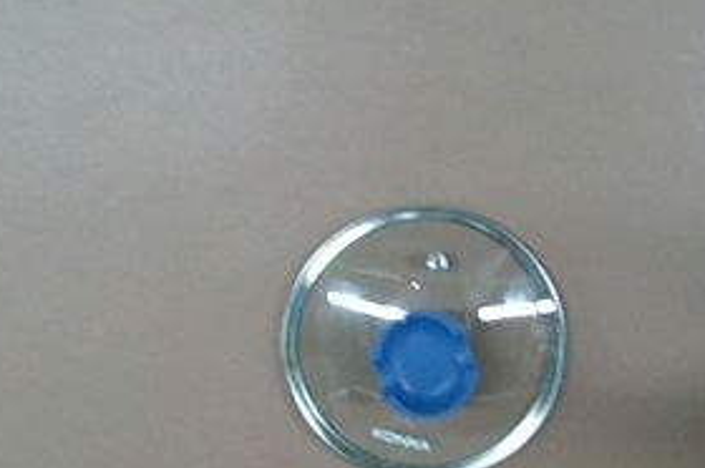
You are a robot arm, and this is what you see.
What's the minimum gripper opening that fits around the blue knob seen at (424, 361)? Use centimeters.
=> 5.4 centimeters
Work out how far the blue knob seen at (424, 361) is from the camera's viewpoint. Use centimeters.
=> 55.0 centimeters
